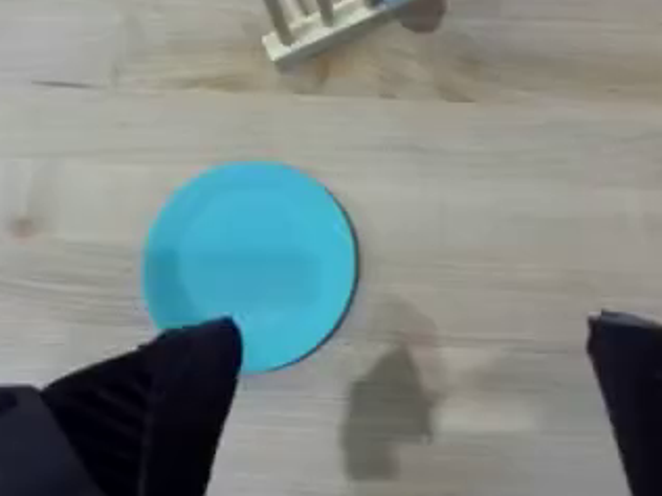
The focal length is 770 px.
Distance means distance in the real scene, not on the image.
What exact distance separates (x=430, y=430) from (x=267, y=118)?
0.638 feet

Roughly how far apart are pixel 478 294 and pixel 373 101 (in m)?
0.123

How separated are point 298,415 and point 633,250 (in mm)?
198

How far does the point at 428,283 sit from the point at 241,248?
0.335 feet

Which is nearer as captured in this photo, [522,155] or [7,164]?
[522,155]

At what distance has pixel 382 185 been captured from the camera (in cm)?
42.2

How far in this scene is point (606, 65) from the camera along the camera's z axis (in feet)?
1.367

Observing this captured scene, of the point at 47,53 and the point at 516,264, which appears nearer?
the point at 516,264

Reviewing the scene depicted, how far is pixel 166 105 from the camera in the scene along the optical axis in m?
0.449

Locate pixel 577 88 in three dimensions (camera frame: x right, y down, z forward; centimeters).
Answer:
(13.6, -8.9, 41.7)

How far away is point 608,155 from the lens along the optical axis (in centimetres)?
40.7

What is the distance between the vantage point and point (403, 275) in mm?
410

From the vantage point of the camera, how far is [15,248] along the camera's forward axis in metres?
0.445

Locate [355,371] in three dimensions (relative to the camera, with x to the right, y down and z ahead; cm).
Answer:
(1.3, 6.5, 40.4)

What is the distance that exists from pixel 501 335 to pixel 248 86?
199 millimetres

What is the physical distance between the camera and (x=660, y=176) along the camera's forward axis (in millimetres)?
400

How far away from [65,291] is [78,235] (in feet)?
0.105

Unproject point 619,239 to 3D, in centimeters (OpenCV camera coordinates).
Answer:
(15.4, -0.5, 39.7)

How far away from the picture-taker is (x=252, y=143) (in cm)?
43.7

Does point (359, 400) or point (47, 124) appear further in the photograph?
point (47, 124)

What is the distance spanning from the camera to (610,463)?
0.375 metres
